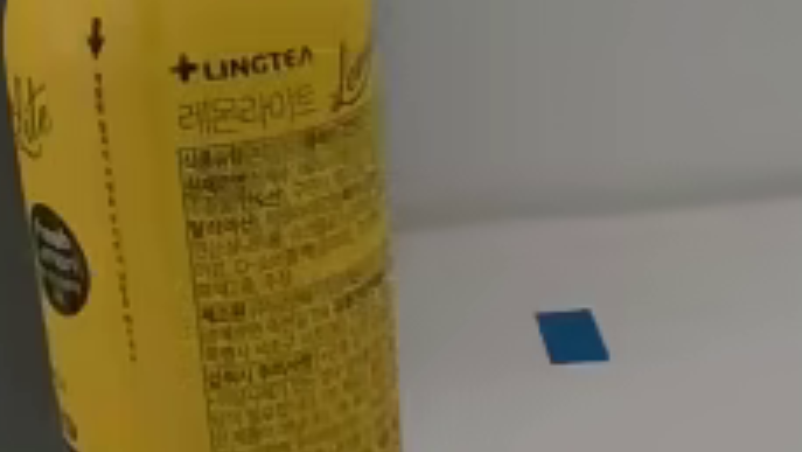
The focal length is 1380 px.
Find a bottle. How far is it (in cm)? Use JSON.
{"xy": [194, 99], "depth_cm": 20.9}
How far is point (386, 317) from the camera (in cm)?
24.4
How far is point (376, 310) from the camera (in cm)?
24.0
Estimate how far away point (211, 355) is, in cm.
22.4
